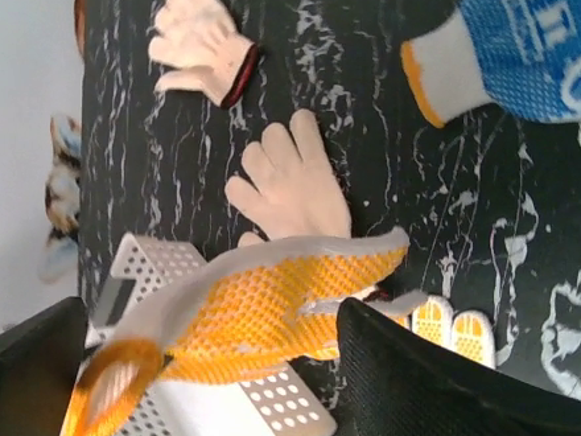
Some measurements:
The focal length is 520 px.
In which direction and by how much should the end effector translate sideways to align with the blue glove at pixel (538, 41) (m)? Digits only. Count left as positive.
-0.201

What's the depth to the blue glove at pixel (538, 41) (m)? Digits only.
0.321

